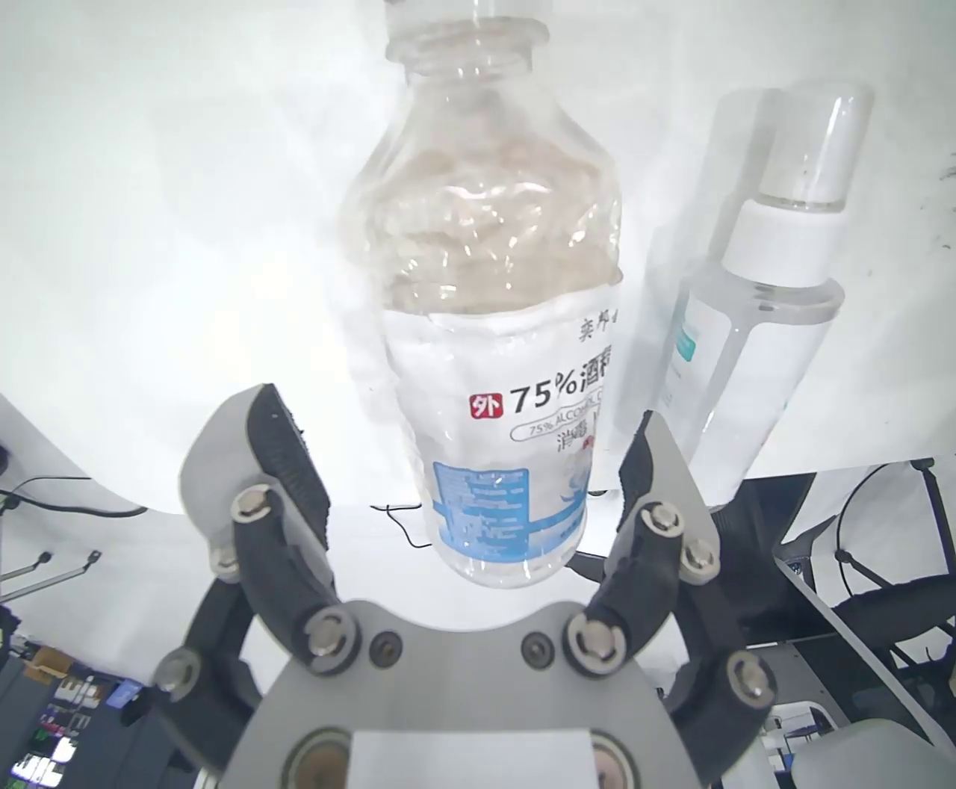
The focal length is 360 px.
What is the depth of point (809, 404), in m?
0.154
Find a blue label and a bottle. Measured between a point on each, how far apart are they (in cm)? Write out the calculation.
Blue label: pixel (486, 510), depth ~ 10.3 cm
Bottle: pixel (755, 313), depth ~ 9.4 cm
Gap across the image ~ 9.2 cm
Depth gap = 10.3 - 9.4 = 0.9 cm
Straight-line distance = sqrt(gap across the image**2 + depth gap**2) = sqrt(9.2**2 + 0.9**2) = 9.2 cm
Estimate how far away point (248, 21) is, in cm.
8.3
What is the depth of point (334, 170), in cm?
10.6
